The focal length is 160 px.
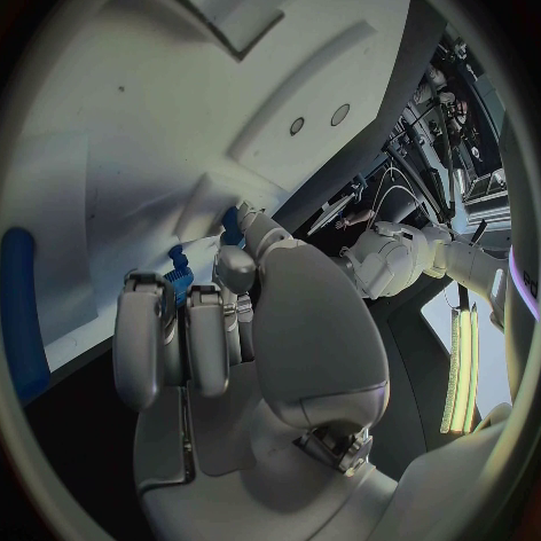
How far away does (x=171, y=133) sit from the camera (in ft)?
0.154

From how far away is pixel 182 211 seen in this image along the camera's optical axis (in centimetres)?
9.3

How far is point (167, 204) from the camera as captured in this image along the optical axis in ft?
0.255

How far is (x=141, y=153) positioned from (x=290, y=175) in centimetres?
13.9

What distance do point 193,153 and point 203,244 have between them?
0.103 meters

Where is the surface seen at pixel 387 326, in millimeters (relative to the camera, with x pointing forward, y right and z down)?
(1956, 1841, 694)

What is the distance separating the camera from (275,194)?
174 millimetres

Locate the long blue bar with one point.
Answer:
[22, 305]

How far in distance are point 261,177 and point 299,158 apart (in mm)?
42

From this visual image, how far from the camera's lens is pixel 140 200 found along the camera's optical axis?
59 mm

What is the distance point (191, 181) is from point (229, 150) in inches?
1.06

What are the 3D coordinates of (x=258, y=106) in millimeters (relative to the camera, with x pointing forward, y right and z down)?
(64, -6, -70)

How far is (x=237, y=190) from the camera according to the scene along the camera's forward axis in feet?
0.380

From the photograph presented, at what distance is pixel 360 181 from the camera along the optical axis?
1007 mm

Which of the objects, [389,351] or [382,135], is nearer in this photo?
[382,135]

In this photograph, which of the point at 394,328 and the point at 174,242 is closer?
the point at 174,242

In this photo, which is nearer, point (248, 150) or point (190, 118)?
point (190, 118)

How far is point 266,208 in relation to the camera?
0.602 feet
